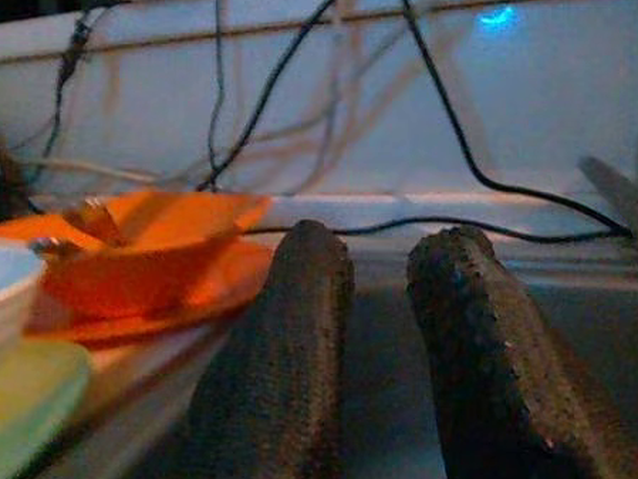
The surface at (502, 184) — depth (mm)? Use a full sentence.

Measured from the camera, the surface at (502, 184) is 451 millimetres away.

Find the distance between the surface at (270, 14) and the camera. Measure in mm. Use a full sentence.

The range from the camera to the surface at (270, 14) is 500 millimetres.

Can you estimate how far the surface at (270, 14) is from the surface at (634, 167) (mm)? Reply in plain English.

Straight-line distance, the surface at (634, 167) to the surface at (270, 14): 328 millimetres.

